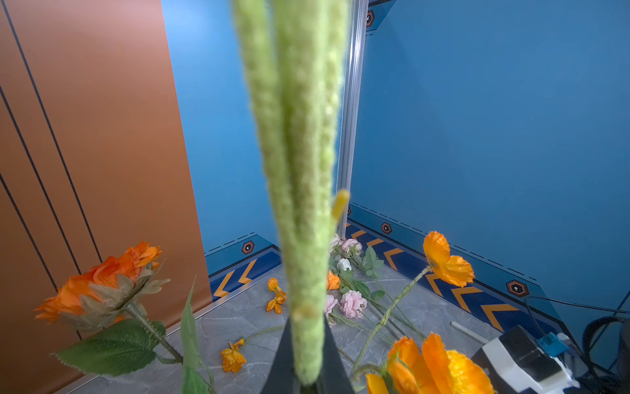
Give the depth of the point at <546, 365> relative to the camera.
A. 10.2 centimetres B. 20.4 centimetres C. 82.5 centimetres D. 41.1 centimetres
B. 20.4 centimetres
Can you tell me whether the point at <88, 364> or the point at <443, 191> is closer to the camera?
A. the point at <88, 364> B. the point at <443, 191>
A. the point at <88, 364>
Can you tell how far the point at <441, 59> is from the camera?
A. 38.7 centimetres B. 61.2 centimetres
B. 61.2 centimetres
